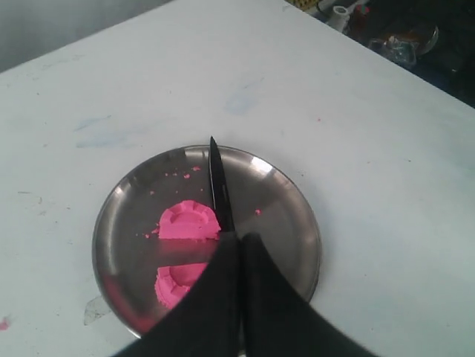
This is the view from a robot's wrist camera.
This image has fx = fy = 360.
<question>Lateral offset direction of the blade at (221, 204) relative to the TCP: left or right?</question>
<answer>Left</answer>
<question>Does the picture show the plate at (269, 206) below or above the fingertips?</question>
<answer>Above</answer>
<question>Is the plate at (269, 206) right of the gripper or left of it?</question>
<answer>Right</answer>
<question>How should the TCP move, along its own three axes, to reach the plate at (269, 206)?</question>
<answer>Right: 4.2 cm, then down: 15.0 cm, then forward: 32.6 cm</answer>
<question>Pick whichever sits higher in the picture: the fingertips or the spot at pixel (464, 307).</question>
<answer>The fingertips</answer>
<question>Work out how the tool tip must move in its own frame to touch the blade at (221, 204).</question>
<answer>Left: 2.1 cm, then down: 14.3 cm, then forward: 31.6 cm</answer>
